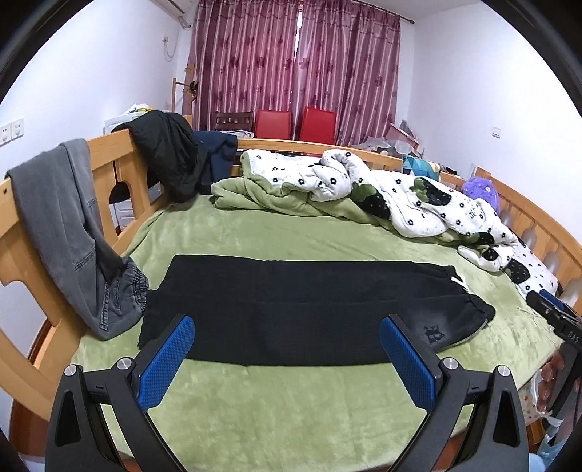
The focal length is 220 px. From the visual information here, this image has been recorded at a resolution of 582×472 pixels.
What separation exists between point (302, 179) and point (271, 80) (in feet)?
6.084

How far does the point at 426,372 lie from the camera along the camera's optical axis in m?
0.064

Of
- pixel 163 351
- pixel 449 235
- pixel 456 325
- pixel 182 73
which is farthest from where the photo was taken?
pixel 182 73

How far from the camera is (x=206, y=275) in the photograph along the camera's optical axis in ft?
1.849

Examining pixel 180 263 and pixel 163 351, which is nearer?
pixel 163 351

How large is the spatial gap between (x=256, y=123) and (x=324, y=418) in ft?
7.833

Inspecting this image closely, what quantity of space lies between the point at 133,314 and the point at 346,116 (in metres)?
2.636

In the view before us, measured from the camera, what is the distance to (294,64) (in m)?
1.761

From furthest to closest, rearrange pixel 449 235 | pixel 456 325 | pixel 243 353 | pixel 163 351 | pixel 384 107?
pixel 384 107, pixel 449 235, pixel 456 325, pixel 243 353, pixel 163 351

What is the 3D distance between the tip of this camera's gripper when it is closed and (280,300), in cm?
41.2

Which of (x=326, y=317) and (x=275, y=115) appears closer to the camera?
(x=326, y=317)

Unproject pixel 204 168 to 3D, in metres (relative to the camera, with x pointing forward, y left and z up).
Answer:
(0.968, 0.398, 0.401)

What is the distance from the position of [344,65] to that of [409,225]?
217.4cm

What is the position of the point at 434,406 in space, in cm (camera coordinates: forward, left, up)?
(5.1, -5.1, -5.3)

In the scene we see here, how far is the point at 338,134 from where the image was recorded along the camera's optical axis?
7.440 feet

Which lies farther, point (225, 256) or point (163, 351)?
point (225, 256)

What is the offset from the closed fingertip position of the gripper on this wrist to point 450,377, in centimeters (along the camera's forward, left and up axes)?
(-7.4, -6.0, -1.1)

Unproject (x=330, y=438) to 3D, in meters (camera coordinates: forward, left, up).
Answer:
(0.275, -0.072, -0.313)

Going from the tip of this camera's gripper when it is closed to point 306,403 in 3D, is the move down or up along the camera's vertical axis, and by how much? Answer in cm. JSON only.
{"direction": "down", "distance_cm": 23.4}

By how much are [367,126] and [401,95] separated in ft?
2.225

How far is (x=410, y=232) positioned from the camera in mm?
842

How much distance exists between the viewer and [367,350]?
42.0 centimetres

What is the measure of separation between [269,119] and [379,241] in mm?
1865

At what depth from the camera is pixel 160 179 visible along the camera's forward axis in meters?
0.743

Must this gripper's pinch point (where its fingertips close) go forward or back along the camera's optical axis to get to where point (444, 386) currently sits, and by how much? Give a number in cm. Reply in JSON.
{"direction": "back", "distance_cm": 7.6}

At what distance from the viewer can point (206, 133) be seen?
98.3cm

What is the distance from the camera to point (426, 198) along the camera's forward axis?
0.858 metres
